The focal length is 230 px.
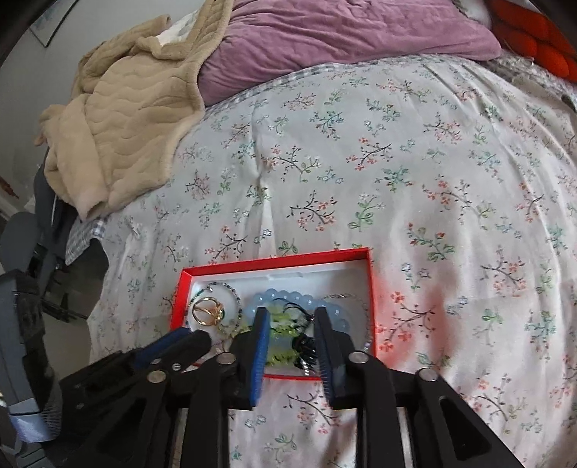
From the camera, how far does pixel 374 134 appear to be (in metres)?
0.27

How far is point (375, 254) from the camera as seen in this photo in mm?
212

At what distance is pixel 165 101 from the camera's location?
1.447 ft

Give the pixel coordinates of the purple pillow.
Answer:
[347,31]

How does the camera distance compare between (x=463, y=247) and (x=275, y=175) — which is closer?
(x=463, y=247)

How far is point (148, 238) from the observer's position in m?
0.41

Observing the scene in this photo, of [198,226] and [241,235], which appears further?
[198,226]

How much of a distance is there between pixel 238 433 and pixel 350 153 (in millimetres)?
345

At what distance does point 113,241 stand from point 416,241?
2.194ft

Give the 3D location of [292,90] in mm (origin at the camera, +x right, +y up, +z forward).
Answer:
(7, 255, 355)

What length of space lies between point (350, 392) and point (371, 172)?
244 mm

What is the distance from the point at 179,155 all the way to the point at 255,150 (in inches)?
7.46

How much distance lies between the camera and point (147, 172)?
40.2 centimetres

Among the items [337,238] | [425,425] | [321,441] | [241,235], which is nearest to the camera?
[425,425]

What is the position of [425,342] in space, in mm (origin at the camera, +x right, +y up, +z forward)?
(114, -88, 153)

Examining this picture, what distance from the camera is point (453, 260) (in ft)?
0.57

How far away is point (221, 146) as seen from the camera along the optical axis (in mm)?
359

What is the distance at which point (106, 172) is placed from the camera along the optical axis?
510mm
